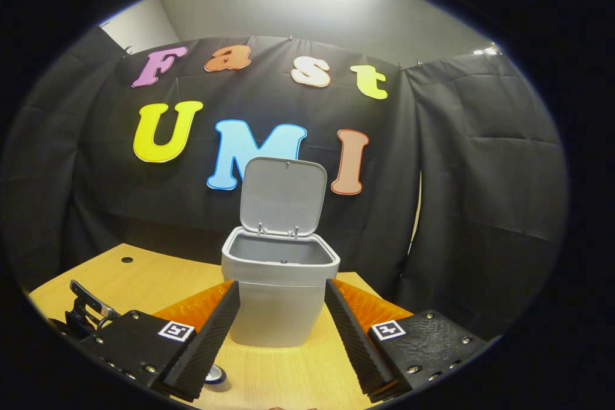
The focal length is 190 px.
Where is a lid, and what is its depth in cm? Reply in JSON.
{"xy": [284, 182], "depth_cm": 43.2}
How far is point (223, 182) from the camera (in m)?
0.67
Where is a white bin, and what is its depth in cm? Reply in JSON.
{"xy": [271, 278], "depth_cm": 27.2}
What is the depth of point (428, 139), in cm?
63.1
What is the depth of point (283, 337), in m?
0.30
